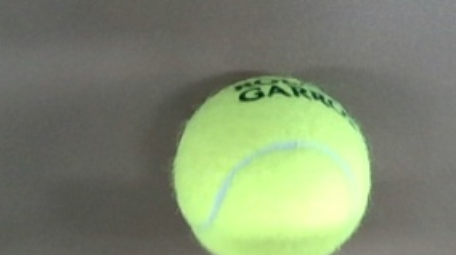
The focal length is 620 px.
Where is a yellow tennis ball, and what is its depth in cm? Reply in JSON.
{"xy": [272, 164], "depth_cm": 19.2}
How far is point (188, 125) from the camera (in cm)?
21.1
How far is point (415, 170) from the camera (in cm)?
25.1
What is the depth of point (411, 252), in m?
0.260
